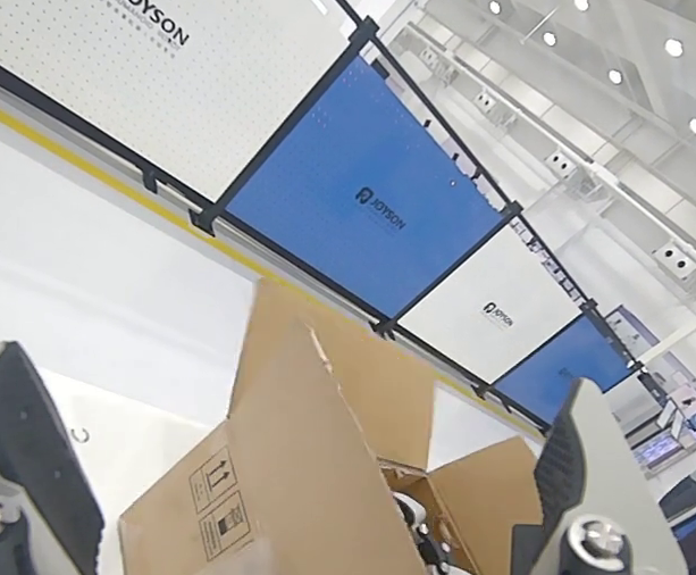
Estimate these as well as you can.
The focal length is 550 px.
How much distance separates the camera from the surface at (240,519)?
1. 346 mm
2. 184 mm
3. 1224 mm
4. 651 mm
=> 1. 346 mm
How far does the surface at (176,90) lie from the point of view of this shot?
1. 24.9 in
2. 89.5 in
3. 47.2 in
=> 2. 89.5 in
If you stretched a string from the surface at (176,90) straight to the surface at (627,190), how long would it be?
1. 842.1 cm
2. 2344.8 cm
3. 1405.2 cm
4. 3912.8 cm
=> 1. 842.1 cm
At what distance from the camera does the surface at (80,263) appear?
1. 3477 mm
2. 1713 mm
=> 2. 1713 mm
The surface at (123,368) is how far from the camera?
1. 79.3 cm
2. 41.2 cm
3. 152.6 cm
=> 3. 152.6 cm
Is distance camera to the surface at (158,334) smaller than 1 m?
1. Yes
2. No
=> 2. No
